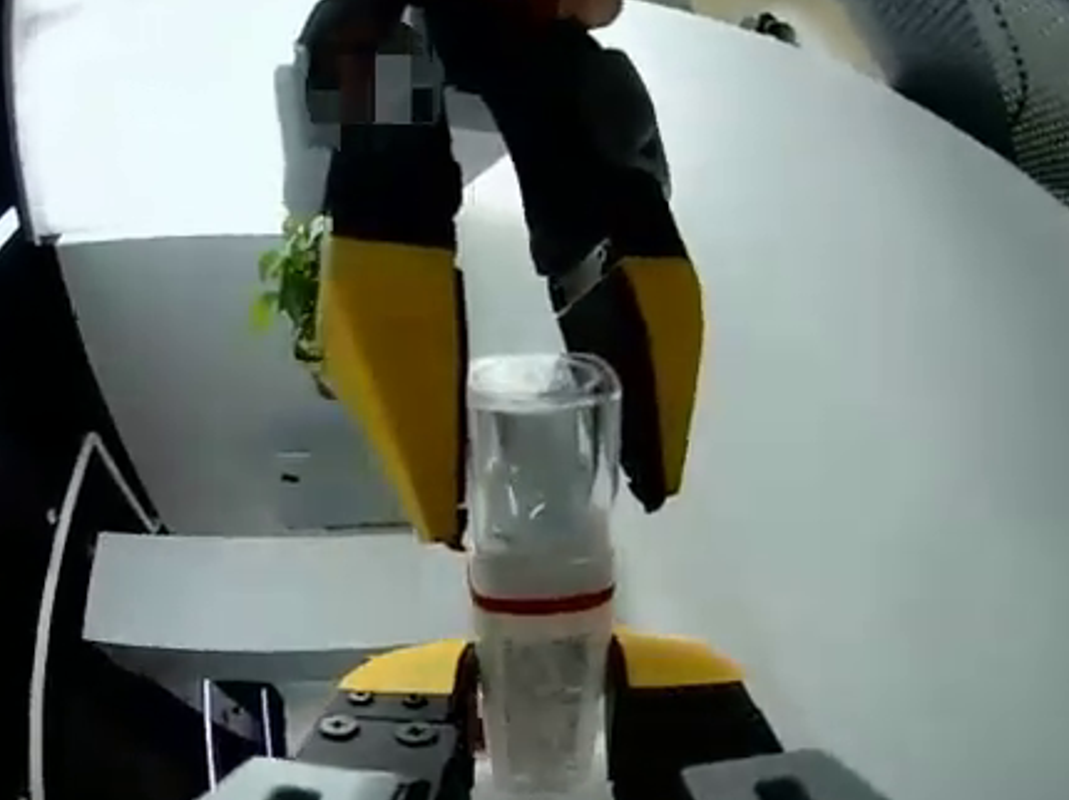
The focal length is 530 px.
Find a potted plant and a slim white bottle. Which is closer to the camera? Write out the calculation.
Potted plant: at (289, 269), depth ≈ 89.0 cm
Slim white bottle: at (543, 411), depth ≈ 8.2 cm
Comparison: 8.2 < 89.0
Closer: slim white bottle
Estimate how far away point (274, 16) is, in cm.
156.4
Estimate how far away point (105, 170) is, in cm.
175.9
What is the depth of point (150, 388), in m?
2.70
